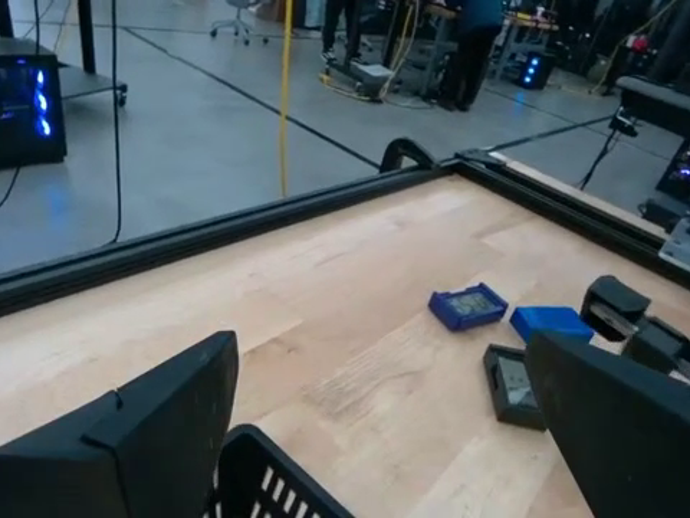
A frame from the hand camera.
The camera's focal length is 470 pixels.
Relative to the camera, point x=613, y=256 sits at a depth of 57.1 centimetres.
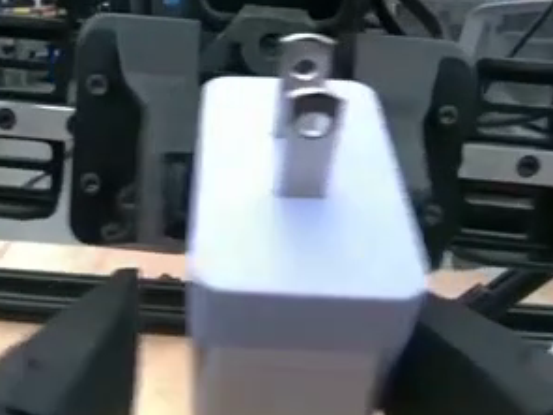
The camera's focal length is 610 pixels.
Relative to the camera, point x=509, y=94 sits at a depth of 17.1 centimetres.
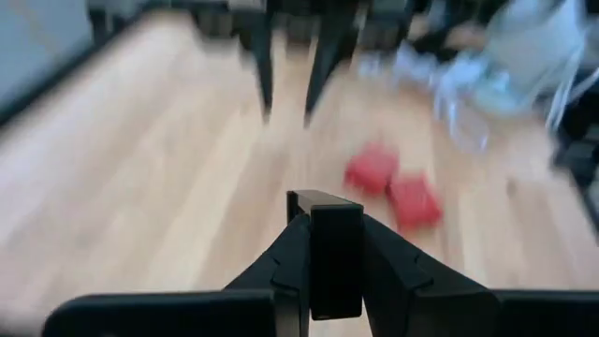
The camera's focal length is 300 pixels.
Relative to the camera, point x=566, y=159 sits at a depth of 43.2 centimetres.
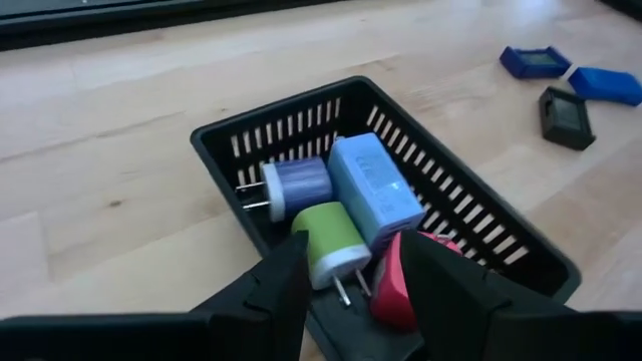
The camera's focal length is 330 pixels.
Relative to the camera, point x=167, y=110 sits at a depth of 23.8 centimetres.
